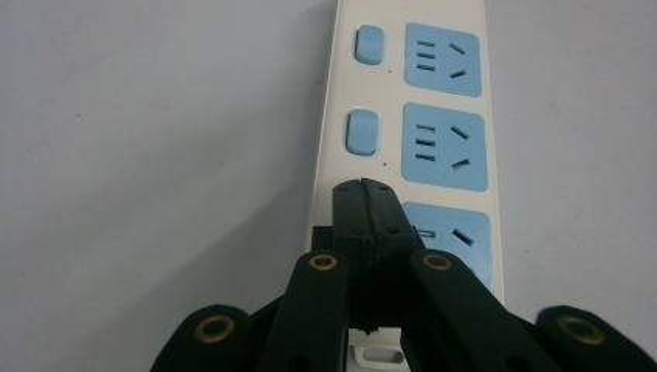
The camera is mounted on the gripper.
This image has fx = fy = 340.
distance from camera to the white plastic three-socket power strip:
138 millimeters
